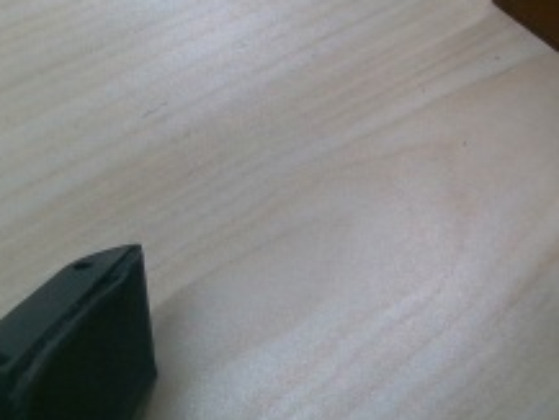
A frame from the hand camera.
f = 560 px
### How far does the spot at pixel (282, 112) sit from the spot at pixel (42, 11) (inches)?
2.8 in

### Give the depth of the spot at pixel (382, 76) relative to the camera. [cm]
14.8 cm

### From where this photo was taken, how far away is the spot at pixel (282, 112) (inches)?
5.6 in

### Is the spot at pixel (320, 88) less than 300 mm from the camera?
yes

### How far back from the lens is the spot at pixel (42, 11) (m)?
0.159 m

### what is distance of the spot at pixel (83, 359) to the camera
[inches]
2.8 in

